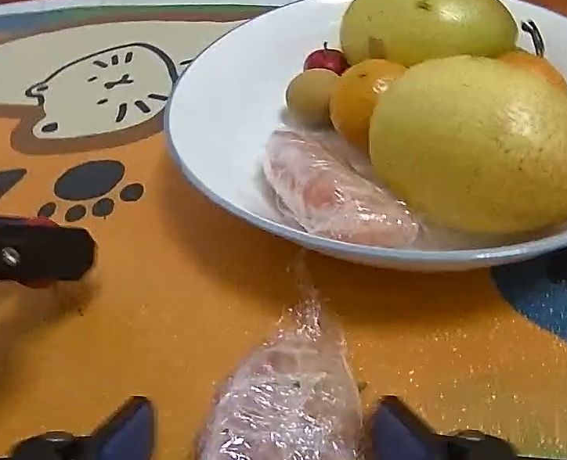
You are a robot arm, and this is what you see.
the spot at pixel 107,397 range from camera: 0.184m
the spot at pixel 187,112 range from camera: 0.235m
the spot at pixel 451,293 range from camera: 0.197m
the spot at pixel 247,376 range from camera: 0.143m
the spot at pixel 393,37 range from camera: 0.239m
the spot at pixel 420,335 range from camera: 0.187m
